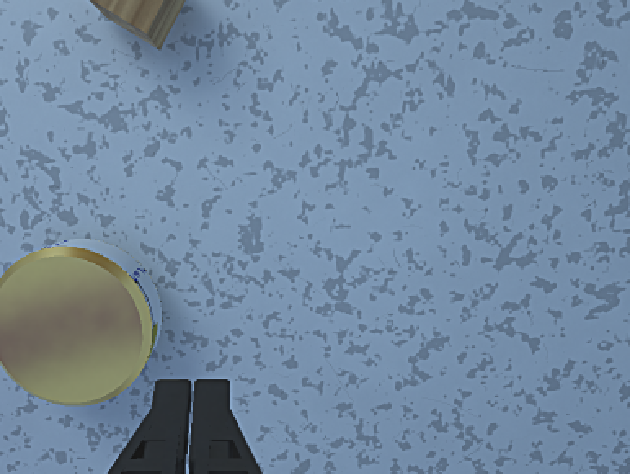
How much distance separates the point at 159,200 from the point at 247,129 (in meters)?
0.060

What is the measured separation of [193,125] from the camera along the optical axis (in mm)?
251

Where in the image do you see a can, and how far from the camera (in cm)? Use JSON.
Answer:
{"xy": [74, 321], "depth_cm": 22.2}

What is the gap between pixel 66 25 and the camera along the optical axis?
0.774ft

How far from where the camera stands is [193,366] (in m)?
0.269

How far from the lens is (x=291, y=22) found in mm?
251

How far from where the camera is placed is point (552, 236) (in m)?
0.285

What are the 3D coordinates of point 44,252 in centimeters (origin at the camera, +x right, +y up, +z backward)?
(-13.2, -0.7, -21.8)

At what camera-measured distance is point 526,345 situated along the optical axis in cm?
29.2

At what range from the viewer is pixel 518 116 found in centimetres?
27.3

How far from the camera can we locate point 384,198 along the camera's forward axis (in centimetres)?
27.0

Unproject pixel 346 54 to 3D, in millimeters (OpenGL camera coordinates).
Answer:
(14, 92, -257)
